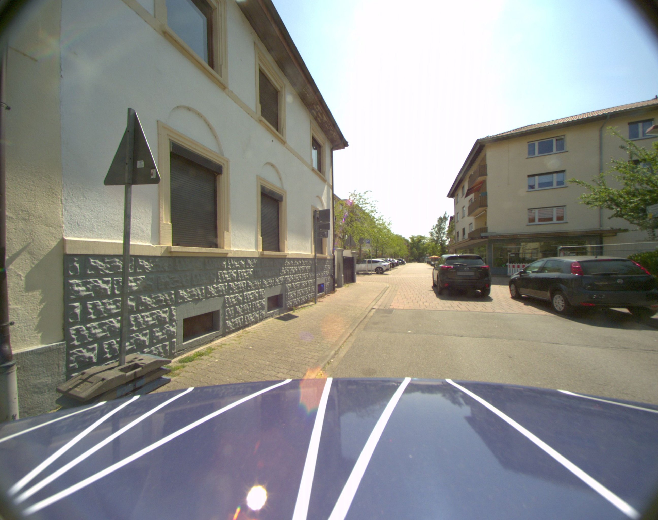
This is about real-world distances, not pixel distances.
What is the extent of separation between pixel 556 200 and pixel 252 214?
24.5 metres

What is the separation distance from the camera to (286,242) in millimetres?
6331

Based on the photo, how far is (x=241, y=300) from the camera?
4.60 metres

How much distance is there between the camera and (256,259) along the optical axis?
5092mm

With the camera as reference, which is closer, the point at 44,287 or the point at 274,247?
the point at 44,287

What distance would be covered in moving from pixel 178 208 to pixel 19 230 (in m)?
1.64

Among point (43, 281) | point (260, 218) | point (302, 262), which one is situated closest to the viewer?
point (43, 281)

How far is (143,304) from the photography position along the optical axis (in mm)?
2922

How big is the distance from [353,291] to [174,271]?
9008mm

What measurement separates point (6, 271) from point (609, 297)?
964cm

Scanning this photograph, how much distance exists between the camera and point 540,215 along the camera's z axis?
1928 centimetres

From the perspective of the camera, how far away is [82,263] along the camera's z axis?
94.1 inches

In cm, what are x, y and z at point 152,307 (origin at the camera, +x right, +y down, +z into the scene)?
(-233, 58, 303)

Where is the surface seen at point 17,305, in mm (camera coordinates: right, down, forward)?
(-2735, 375, 2023)

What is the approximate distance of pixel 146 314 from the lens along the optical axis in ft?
9.74

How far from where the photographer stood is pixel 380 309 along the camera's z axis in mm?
8125

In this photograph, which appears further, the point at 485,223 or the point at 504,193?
the point at 485,223

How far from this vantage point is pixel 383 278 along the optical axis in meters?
20.0

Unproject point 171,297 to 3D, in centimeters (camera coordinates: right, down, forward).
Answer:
(-224, 49, 326)

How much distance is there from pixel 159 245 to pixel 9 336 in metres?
1.50

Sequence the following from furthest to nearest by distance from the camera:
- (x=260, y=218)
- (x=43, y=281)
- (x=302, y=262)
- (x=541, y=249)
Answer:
(x=541, y=249)
(x=302, y=262)
(x=260, y=218)
(x=43, y=281)

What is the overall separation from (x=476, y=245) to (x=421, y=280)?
12477 millimetres

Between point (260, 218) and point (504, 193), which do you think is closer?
point (260, 218)
